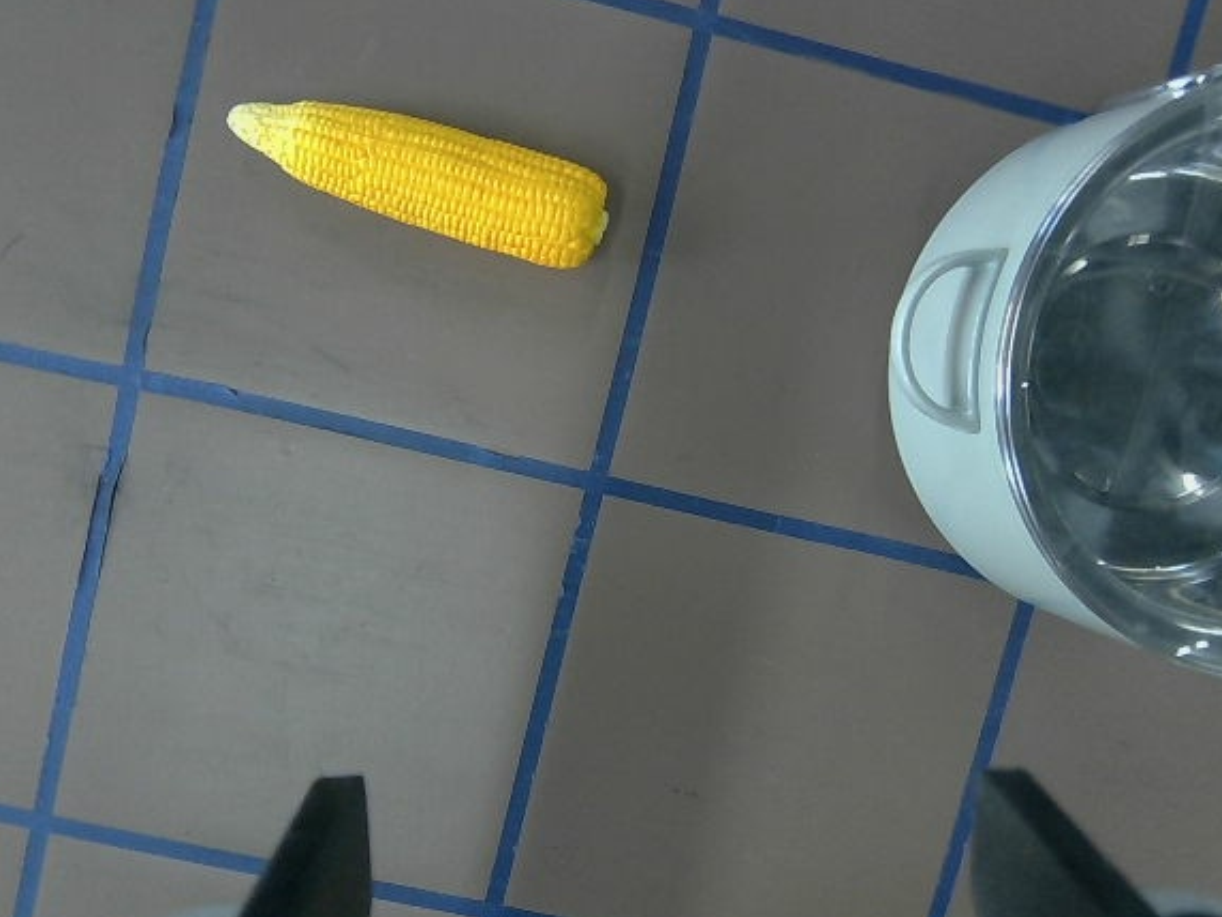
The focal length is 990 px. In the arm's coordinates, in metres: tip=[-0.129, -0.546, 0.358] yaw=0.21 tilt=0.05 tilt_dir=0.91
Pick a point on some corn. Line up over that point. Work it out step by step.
Corn: at (496, 195)
Spot straight below the gripper: (582, 501)
Offset right in the image ≈ -0.040 m
Offset up in the image ≈ 0.149 m
Image right, in the arm's axes = (cos(yaw), sin(yaw)) = (cos(0.21), sin(0.21)) = (0.978, 0.208)
Image up, in the arm's axes = (-sin(yaw), cos(yaw)) = (-0.208, 0.978)
Move = offset right × image right + offset up × image up = -0.040 × (0.978, 0.208) + 0.149 × (-0.208, 0.978) = (-0.070, 0.137) m
Goal = tip + move = (-0.129, -0.546) + (-0.070, 0.137) = (-0.199, -0.409) m
Length of the move = √((-0.070)² + 0.137²) = 0.154 m
Lined up before moving (within 0.02 m)? 0.154 ≥ 0.02, so no
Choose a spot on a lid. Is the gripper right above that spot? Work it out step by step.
Lid: at (1131, 338)
Spot straight below the gripper: (582, 501)
Offset right in the image ≈ 0.267 m
Offset up in the image ≈ 0.080 m
Image right, in the arm's axes = (cos(yaw), sin(yaw)) = (cos(0.21), sin(0.21)) = (0.978, 0.208)
Image up, in the arm's axes = (-sin(yaw), cos(yaw)) = (-0.208, 0.978)
Move = offset right × image right + offset up × image up = 0.267 × (0.978, 0.208) + 0.080 × (-0.208, 0.978) = (0.244, 0.134) m
Goal = tip + move = (-0.129, -0.546) + (0.244, 0.134) = (0.115, -0.412) m
Length of the move = √(0.244² + 0.134²) = 0.278 m
Lined up (within 0.02 m)? 0.278 ≥ 0.02, so no
